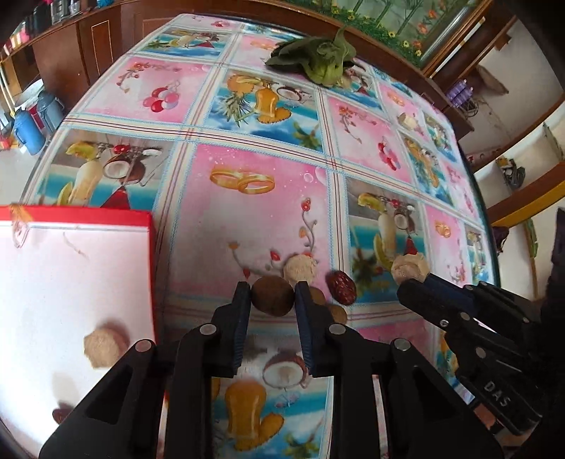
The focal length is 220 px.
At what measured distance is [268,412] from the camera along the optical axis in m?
0.118

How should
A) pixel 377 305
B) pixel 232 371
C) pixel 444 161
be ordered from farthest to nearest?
pixel 444 161 > pixel 377 305 > pixel 232 371

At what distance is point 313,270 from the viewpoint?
5.93 inches

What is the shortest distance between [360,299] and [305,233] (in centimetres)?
7.5

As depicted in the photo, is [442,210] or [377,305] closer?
[377,305]

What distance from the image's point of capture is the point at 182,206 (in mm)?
152

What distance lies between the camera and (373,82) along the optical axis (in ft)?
1.097

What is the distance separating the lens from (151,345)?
0.215 ft

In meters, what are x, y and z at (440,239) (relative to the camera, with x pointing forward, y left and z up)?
(0.238, -0.238, -0.012)

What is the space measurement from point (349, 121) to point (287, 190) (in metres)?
0.160

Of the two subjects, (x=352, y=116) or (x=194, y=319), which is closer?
(x=194, y=319)

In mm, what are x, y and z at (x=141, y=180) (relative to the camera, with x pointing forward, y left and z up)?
(148, 104, 41)

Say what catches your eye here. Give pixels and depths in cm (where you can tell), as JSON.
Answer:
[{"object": "leafy green vegetable", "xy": [314, 59], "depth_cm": 23.1}, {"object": "red date", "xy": [341, 286], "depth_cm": 15.5}, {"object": "dark fruit", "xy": [60, 413]}, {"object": "round brown fruit", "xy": [272, 296], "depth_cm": 11.3}, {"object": "pale fruit chunk", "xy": [300, 270], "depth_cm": 14.9}, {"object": "colourful tablecloth", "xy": [268, 169], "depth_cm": 18.5}]

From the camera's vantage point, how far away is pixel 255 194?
17.4cm

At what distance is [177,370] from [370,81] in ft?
1.653

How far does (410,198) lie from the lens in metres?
0.239

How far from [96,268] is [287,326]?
142 millimetres

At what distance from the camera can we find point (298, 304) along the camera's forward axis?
103 mm
